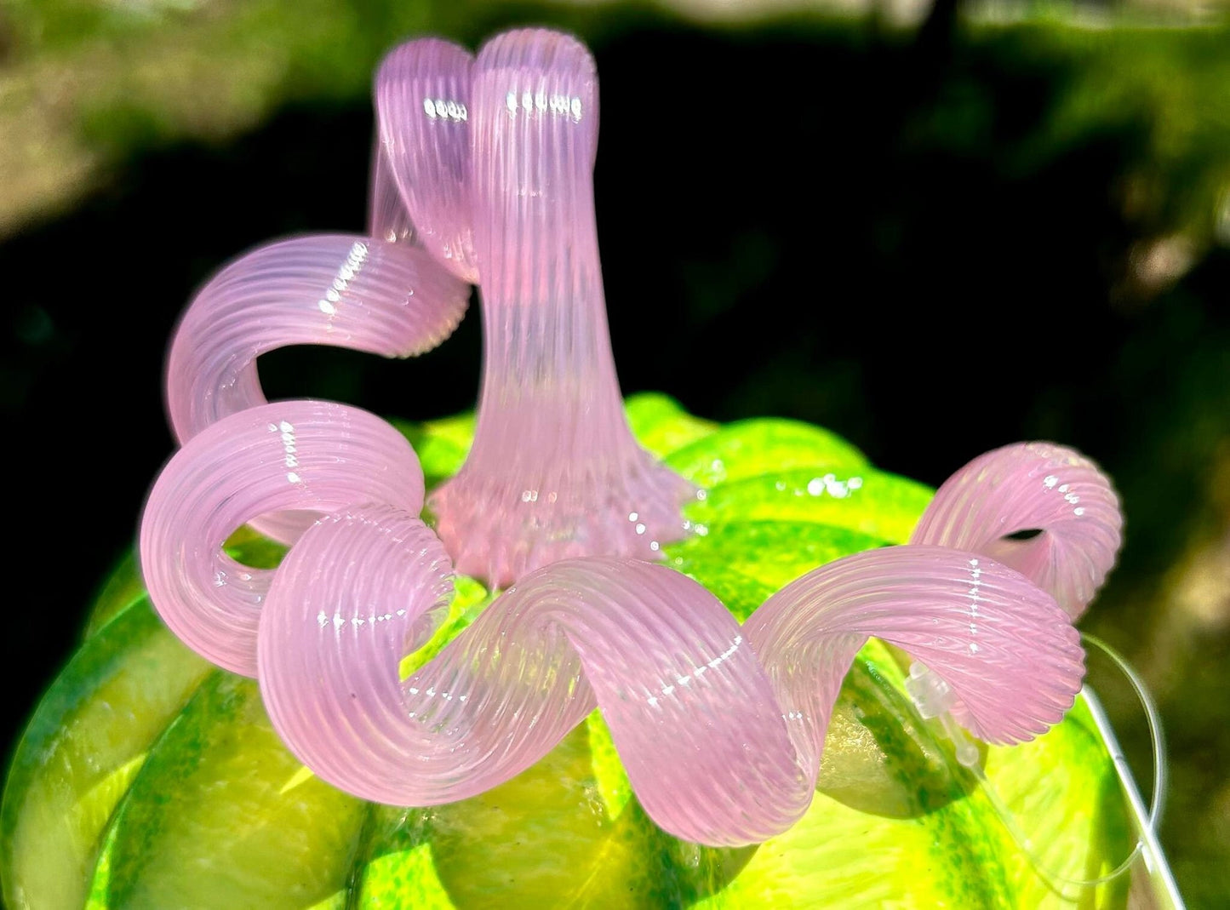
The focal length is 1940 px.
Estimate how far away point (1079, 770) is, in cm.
24.5
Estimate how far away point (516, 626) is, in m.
0.201
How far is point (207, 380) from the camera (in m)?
0.238
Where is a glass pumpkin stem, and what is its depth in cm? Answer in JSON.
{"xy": [545, 336], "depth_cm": 23.7}
